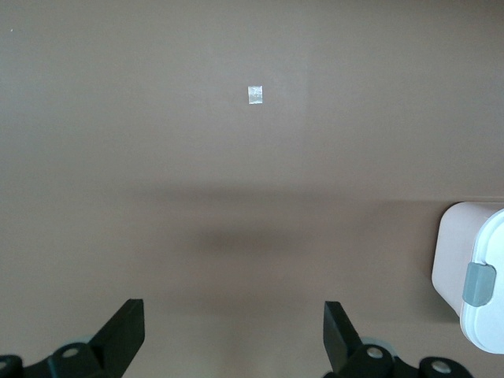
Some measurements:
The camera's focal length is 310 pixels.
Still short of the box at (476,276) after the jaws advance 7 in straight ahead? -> yes
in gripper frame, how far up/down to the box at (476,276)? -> 3.4 in down
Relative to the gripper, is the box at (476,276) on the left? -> no
